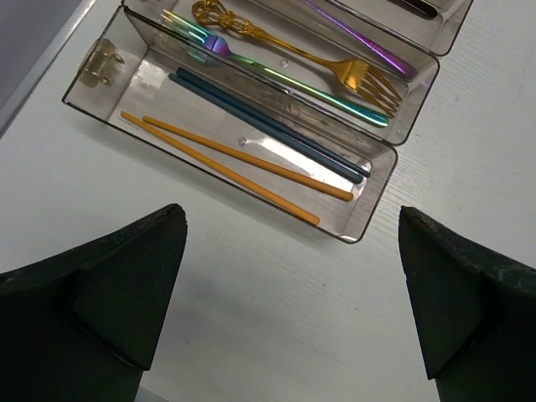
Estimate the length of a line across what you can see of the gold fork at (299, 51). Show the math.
Real span ≈ 20.0 cm
Endpoints: (197, 2), (400, 100)
Apparent span = √((400 − 197)² + (100 − 2)²) = 225 px
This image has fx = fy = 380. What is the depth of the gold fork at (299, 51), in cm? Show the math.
Depth = focal length × real span / apparent span = 380 × 20.0 / 225 = 33.8 cm
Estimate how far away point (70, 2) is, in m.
0.350
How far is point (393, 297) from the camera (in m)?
0.329
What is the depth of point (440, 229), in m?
0.115
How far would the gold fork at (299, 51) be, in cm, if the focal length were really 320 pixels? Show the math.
Depth = focal length × real span / apparent span = 320 × 20.0 / 225 = 28.4 cm
